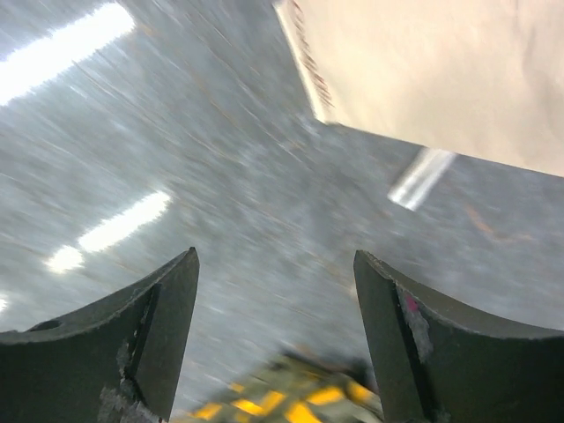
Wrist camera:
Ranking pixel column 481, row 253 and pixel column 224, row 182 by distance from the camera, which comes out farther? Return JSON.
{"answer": "pixel column 481, row 253"}

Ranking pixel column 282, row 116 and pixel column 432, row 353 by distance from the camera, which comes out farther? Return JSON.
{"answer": "pixel column 282, row 116"}

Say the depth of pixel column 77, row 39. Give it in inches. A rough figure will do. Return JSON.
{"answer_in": 11}

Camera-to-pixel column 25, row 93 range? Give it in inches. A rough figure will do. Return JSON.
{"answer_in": 11}

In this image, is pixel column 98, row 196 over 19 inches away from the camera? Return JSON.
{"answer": false}

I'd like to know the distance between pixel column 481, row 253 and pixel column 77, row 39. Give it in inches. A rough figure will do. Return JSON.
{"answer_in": 20}

